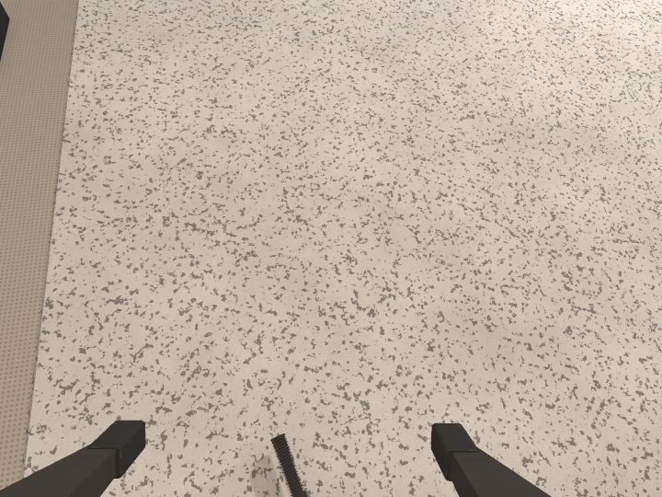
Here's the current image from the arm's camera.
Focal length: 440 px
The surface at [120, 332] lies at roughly 7 inches from the camera.
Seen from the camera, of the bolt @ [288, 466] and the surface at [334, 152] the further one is the surface at [334, 152].
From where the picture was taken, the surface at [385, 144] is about 10 inches away.
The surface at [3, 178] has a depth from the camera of 50 inches.
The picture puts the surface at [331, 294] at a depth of 8 inches.
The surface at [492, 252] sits 9 inches from the camera.
